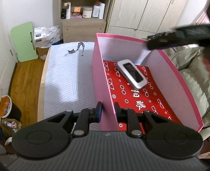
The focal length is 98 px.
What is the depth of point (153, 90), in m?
0.27
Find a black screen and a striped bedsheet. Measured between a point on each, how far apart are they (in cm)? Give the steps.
Black screen: pixel (132, 75), depth ≈ 27.0 cm
Striped bedsheet: pixel (68, 79), depth ≈ 25.6 cm
Offset in the image plane ≈ 17.7 cm
Depth offset = 27.0 - 25.6 = 1.4 cm
Straight-line distance = √(offset in the image plane² + depth offset²) = √(17.7² + 1.4²) = 17.8 cm
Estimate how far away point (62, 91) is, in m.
0.23
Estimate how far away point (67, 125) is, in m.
0.07
